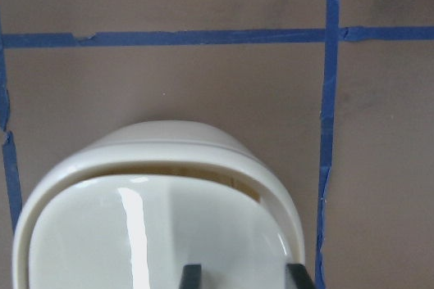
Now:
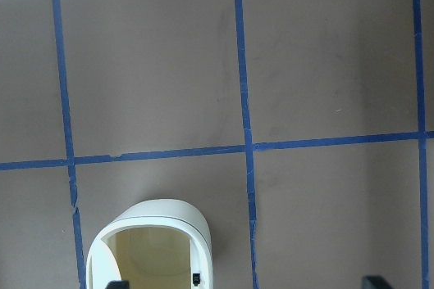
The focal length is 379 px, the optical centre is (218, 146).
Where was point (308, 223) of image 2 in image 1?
[417, 173]
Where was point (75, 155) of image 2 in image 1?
[4, 29]
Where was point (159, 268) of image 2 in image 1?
hidden
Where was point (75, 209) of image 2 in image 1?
[7, 135]
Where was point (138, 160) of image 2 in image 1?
[126, 46]
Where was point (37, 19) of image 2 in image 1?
out of view
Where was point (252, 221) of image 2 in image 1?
[324, 168]
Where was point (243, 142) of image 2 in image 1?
[322, 24]
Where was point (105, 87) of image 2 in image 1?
out of view
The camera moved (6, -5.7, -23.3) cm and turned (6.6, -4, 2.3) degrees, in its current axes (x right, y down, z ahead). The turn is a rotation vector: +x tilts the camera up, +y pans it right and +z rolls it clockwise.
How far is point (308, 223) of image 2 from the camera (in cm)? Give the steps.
Same point in image 1: (417, 173)
Lens distortion: small
Without the rotation = (417, 173) rotated by (-6.6, 4, -2.3) degrees = (457, 210)
Shift in x = 457 - 308 = 149 px
Pixels from centre = 457 - 218 = 239 px
Depth = (focal length * move right - pixels from centre * move ahead) / shift = (379 * 6 - 239 * (-23.3)) / 149 = (2274 - (-5568.7)) / 149 = 7842.7 / 149 = 52.6 cm
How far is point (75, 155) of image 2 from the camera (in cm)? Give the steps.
Same point in image 1: (4, 29)
Lens distortion: small
Without the rotation = (4, 29) rotated by (-6.6, 4, -2.3) degrees = (39, 86)
Shift in y = 86 - 155 = -69 px
Pixels from centre = 86 - 146 = -60 px
Depth = (focal length * move down - pixels from centre * move ahead) / shift = (379 * (-5.7) - (-60) * (-23.3)) / (-69) = (-2160.3 - 1398) / (-69) = -3558.3 / (-69) = 51.6 cm
